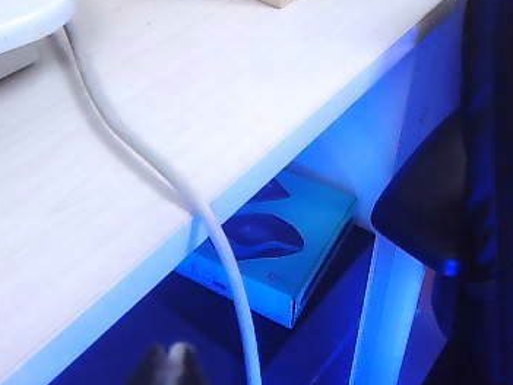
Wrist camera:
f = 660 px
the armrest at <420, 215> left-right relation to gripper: right
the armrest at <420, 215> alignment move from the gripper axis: right by 12.9 cm, down by 20.9 cm
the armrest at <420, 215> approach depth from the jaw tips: 29.1 cm
